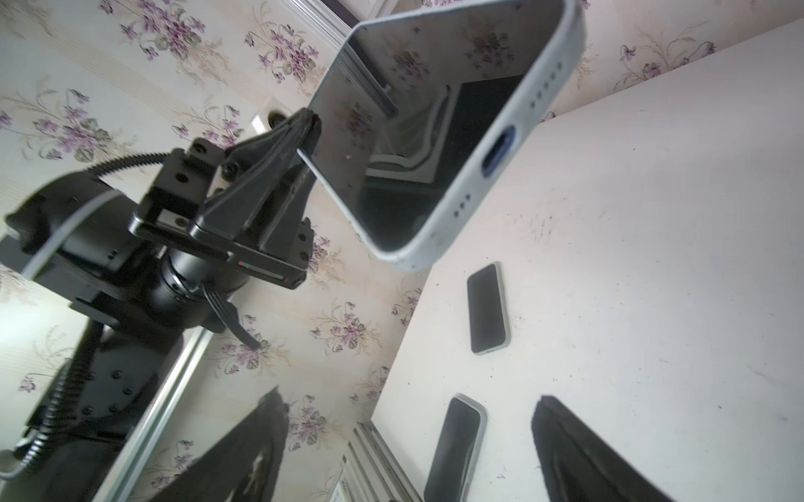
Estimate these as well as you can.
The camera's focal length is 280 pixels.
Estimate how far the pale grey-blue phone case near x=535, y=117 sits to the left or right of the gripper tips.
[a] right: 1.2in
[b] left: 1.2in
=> a
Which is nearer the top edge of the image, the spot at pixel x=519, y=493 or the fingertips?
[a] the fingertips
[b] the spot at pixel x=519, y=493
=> a
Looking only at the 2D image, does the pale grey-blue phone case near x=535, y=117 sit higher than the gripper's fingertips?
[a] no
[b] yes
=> b
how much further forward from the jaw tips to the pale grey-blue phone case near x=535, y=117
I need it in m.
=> 0.009m
